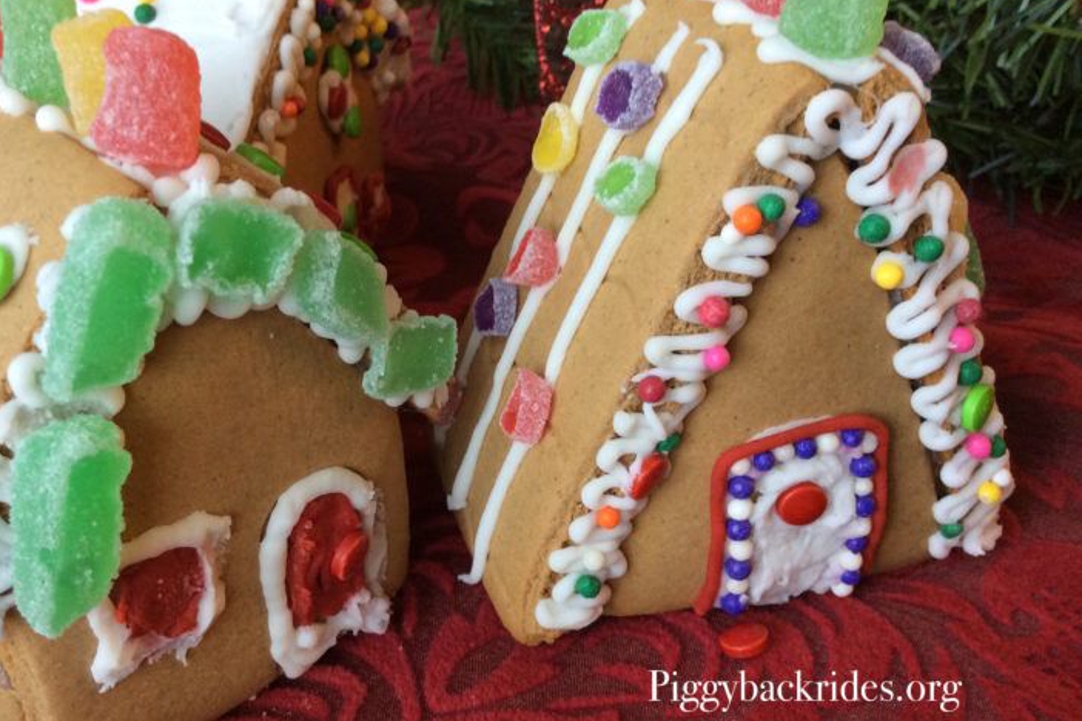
depth reading for the white icing at (273, 572) (meters) = 0.257
width of the red candy at (150, 100) in scene (meters) = 0.013
the white icing at (273, 572) - width (meters) = 0.018
